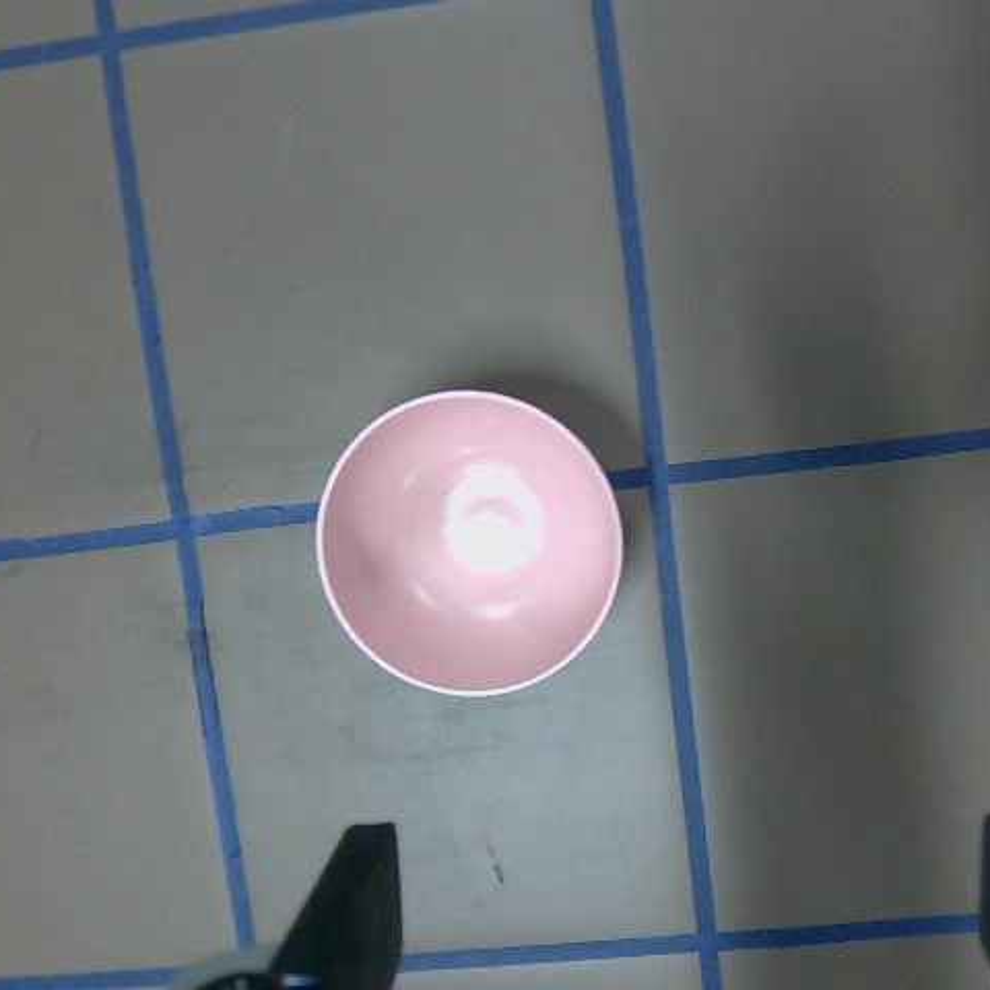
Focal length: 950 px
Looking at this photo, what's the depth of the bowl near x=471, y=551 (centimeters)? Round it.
Around 46 cm.
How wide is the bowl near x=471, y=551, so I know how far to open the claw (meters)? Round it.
Approximately 0.13 m.
